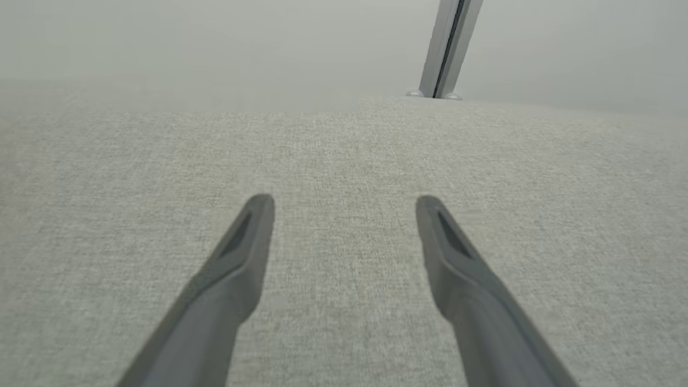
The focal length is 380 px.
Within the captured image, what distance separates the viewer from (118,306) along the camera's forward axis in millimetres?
147

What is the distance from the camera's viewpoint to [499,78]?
0.634 metres

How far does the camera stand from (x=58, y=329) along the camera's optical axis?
5.45 inches

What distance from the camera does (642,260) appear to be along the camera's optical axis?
18.9 centimetres

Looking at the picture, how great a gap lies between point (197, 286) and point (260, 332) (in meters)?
0.076

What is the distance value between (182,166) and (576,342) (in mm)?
211

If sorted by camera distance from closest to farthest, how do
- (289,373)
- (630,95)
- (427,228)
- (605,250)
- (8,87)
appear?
(427,228)
(289,373)
(605,250)
(8,87)
(630,95)

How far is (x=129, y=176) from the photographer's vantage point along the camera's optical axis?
20.4 centimetres

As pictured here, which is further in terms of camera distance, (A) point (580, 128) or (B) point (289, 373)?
(A) point (580, 128)

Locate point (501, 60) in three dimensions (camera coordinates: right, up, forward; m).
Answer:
(0.263, 0.223, 0.611)

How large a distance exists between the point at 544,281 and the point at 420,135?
5.08 inches

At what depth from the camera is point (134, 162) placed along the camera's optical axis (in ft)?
0.704

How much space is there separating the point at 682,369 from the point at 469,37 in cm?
55.1

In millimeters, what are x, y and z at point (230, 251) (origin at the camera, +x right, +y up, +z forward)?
(-25, -13, 84)

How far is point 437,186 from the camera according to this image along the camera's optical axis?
21.8 cm

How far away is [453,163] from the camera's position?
24.0 cm

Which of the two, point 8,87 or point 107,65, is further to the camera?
point 107,65

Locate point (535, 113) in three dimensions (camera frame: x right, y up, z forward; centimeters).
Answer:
(16.2, 6.7, 30.9)

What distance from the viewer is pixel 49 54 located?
1.881ft

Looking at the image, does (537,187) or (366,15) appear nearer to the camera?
(537,187)

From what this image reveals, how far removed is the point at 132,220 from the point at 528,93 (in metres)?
0.667

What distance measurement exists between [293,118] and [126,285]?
0.509 ft

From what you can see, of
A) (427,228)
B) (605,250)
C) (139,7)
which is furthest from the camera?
(139,7)
